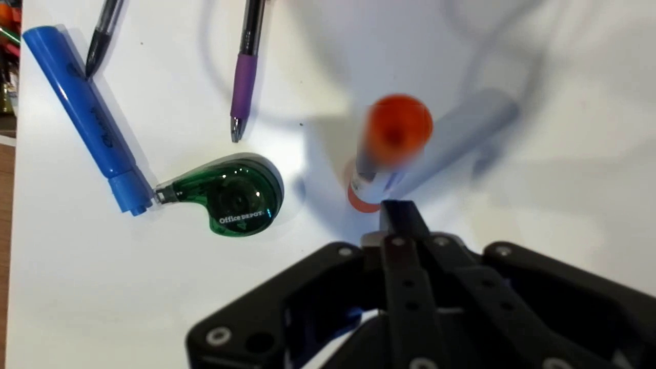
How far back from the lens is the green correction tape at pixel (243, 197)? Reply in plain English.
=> The distance from the camera to the green correction tape at pixel (243, 197) is 242 millimeters.
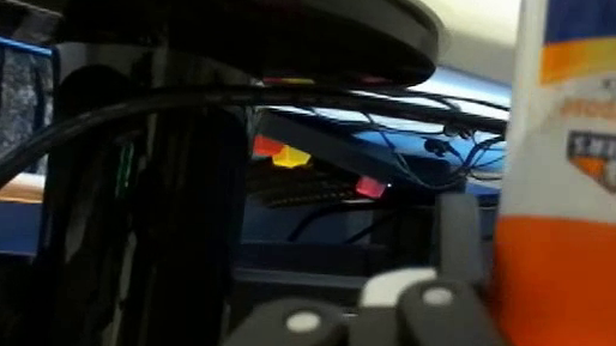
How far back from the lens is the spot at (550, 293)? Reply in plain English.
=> The distance from the camera to the spot at (550, 293) is 137 millimeters.
